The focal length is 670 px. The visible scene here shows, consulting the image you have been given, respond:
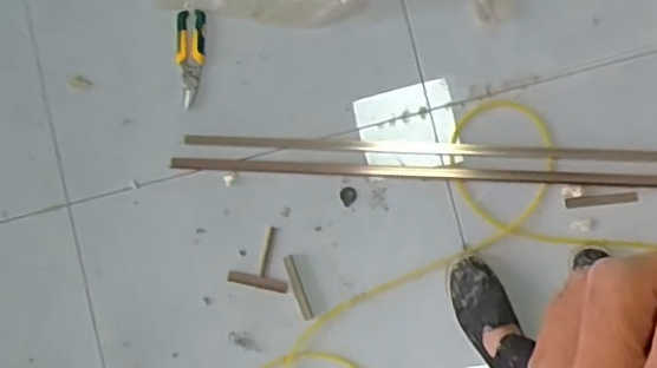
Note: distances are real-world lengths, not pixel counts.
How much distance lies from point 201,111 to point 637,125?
844mm

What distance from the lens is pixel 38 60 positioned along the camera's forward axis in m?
1.38

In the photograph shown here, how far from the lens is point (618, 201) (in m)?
1.25

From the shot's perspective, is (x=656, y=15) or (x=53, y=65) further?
(x=53, y=65)

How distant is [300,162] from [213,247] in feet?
0.81

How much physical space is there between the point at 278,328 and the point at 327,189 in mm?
301

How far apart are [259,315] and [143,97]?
0.50 metres

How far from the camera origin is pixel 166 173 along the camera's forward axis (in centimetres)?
137.0

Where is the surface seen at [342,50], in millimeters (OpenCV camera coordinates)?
(27, -264, 1328)

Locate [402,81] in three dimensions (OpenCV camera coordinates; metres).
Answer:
(0.144, -0.200, 1.317)

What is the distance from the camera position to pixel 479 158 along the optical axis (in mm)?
1309

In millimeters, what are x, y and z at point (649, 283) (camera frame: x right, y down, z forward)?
(113, 35, 238)

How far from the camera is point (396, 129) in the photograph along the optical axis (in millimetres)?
1318

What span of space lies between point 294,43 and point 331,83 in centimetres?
10.7

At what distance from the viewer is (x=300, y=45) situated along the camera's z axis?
1334mm

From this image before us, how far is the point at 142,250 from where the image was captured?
1350 mm

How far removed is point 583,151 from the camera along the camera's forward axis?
50.15 inches

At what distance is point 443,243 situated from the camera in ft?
4.31

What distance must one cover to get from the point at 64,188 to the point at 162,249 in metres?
0.25
